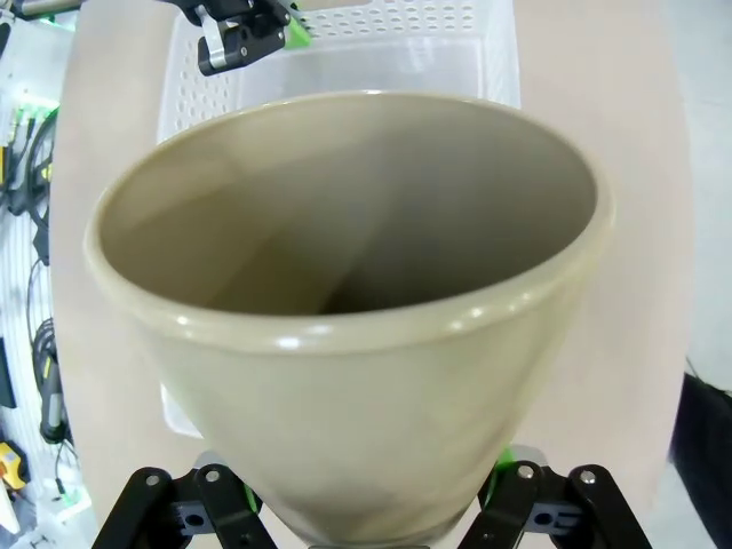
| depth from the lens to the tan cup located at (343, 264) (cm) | 13 |
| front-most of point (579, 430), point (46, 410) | point (579, 430) |
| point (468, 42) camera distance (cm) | 26 |
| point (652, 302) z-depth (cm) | 25 |
